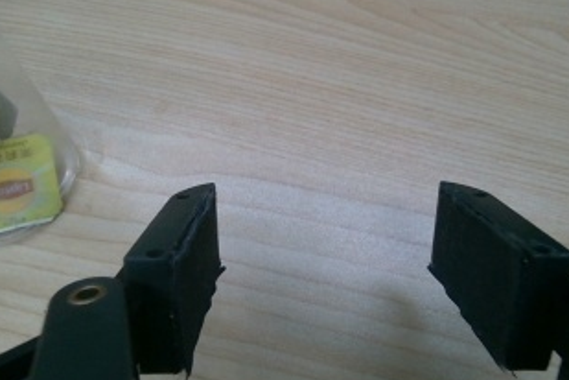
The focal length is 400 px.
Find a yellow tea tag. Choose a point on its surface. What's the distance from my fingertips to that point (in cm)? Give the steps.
Where the fingertips would meet: at (323, 205), depth ≈ 11.2 cm
Yellow tea tag: at (6, 170), depth ≈ 13.1 cm
Forward = object depth - fingertip depth = 13.1 - 11.2 = 1.9 cm
Right of the fingertips ≈ -10.3 cm
Down from the fingertips ≈ -1.0 cm
Straight-line distance = sqrt(forward^2 + right^2 + down^2) = sqrt(1.9^2 + (-10.3)^2 + (-1.0)^2) = 10.5 cm
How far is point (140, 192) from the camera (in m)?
0.14
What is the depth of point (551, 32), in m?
0.18
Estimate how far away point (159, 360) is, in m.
0.07
